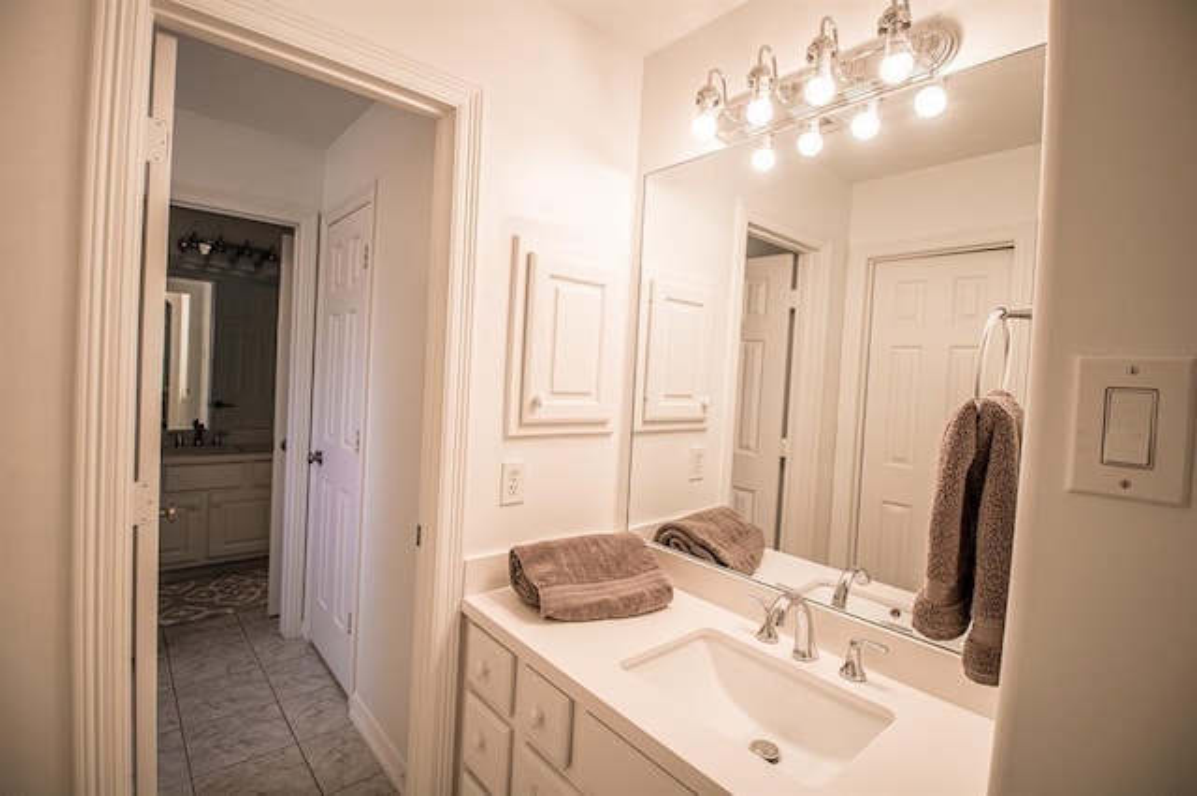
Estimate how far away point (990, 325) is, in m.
1.017
